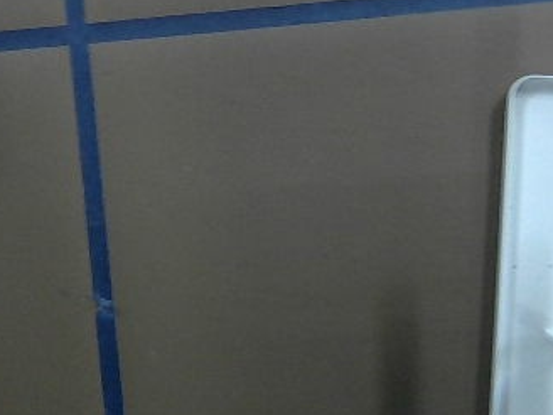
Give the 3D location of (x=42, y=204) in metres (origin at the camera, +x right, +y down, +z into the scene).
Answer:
(-0.115, -0.001, 0.387)

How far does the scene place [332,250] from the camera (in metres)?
0.381

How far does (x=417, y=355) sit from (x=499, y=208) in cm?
8.1

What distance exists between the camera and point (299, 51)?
37.5 cm

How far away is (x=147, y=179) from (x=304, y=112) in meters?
0.083

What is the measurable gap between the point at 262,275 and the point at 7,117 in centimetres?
14.8

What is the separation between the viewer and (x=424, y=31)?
1.219 ft

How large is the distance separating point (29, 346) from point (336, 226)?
16.4 cm

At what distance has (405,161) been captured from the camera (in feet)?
1.234

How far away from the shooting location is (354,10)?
373 millimetres

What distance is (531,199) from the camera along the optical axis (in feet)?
1.223

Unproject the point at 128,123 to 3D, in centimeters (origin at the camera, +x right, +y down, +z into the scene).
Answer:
(-7.2, -4.1, 38.2)

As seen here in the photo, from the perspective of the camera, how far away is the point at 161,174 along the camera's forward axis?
0.383 metres

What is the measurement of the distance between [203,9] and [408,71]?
103mm

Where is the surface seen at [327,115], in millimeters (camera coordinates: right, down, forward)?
(25, -44, 377)

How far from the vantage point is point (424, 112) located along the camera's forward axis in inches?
14.73

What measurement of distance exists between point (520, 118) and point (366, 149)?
7.3 cm

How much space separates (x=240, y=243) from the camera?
38.3cm
